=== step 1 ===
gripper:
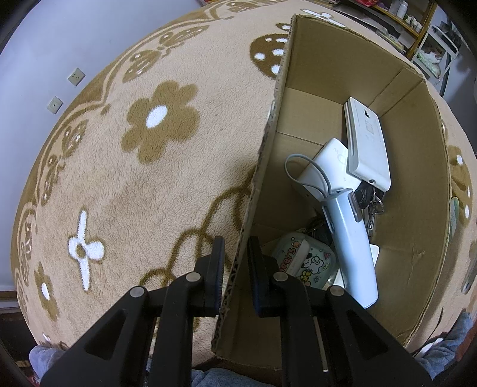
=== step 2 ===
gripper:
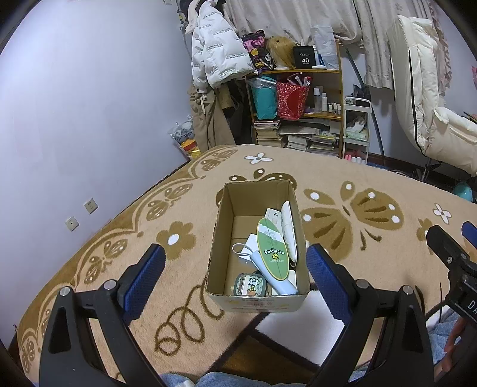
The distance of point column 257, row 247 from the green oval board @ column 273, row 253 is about 5 cm.
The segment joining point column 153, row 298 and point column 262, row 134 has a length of 130 cm.
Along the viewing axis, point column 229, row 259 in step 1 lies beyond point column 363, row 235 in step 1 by 6 cm.
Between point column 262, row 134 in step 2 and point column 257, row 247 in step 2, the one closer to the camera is point column 257, row 247 in step 2.
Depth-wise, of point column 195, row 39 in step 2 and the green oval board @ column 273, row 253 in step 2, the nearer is the green oval board @ column 273, row 253 in step 2.
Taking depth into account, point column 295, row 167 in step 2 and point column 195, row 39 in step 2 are 107 cm apart.
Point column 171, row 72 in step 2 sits 124 cm from the camera.
